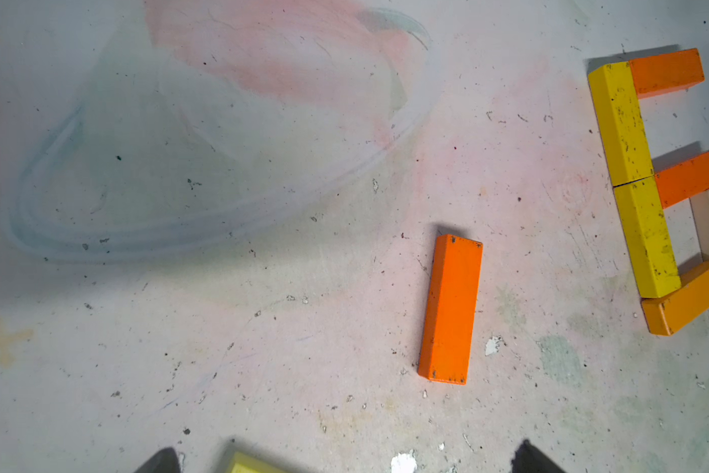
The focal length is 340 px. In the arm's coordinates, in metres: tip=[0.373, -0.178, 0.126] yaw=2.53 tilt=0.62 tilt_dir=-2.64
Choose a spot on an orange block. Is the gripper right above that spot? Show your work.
Orange block: at (455, 277)
Spot straight below the gripper: (289, 364)
Offset right in the image ≈ 0.104 m
Offset up in the image ≈ 0.049 m
Image right, in the arm's axes = (cos(yaw), sin(yaw)) = (cos(2.53), sin(2.53)) = (-0.819, 0.574)
Image up, in the arm's axes = (-sin(yaw), cos(yaw)) = (-0.574, -0.819)
Move = offset right * image right + offset up * image up = 0.104 * (-0.819, 0.574) + 0.049 * (-0.574, -0.819) = (-0.113, 0.020) m
Goal = tip + move = (0.373, -0.178) + (-0.113, 0.020) = (0.260, -0.158) m
Length of the move = sqrt((-0.113)^2 + 0.020^2) = 0.115 m
Lined up (within 0.02 m)? 0.115 >= 0.02, so no
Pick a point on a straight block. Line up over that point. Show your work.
Straight block: at (636, 197)
Spot straight below the gripper: (289, 364)
Offset right in the image ≈ 0.270 m
Offset up in the image ≈ 0.109 m
Image right, in the arm's axes = (cos(yaw), sin(yaw)) = (cos(2.53), sin(2.53)) = (-0.819, 0.574)
Image up, in the arm's axes = (-sin(yaw), cos(yaw)) = (-0.574, -0.819)
Move = offset right * image right + offset up * image up = 0.270 * (-0.819, 0.574) + 0.109 * (-0.574, -0.819) = (-0.284, 0.066) m
Goal = tip + move = (0.373, -0.178) + (-0.284, 0.066) = (0.089, -0.112) m
Length of the move = sqrt((-0.284)^2 + 0.066^2) = 0.292 m
Lined up before the move (within 0.02 m)? 0.292 >= 0.02, so no
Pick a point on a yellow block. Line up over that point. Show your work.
Yellow block: at (609, 79)
Spot straight below the gripper: (289, 364)
Offset right in the image ≈ 0.246 m
Offset up in the image ≈ 0.196 m
Image right, in the arm's axes = (cos(yaw), sin(yaw)) = (cos(2.53), sin(2.53)) = (-0.819, 0.574)
Image up, in the arm's axes = (-sin(yaw), cos(yaw)) = (-0.574, -0.819)
Move = offset right * image right + offset up * image up = 0.246 * (-0.819, 0.574) + 0.196 * (-0.574, -0.819) = (-0.314, -0.019) m
Goal = tip + move = (0.373, -0.178) + (-0.314, -0.019) = (0.059, -0.197) m
Length of the move = sqrt((-0.314)^2 + (-0.019)^2) = 0.315 m
Lined up before the move (within 0.02 m)? 0.315 >= 0.02, so no
